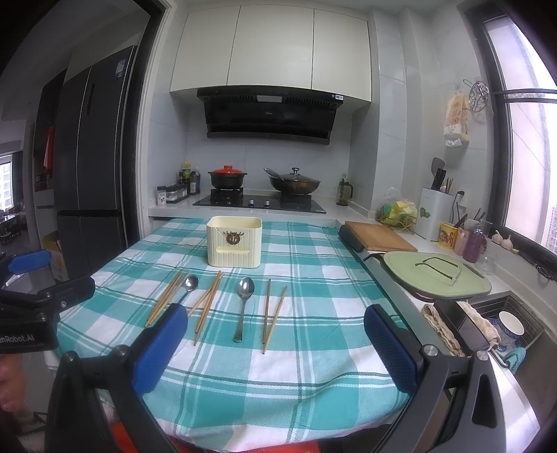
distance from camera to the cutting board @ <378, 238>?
roughly 738 mm
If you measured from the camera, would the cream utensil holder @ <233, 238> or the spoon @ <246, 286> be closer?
the spoon
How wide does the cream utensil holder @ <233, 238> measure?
roughly 155 mm
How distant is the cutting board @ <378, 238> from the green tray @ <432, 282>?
roughly 325 mm
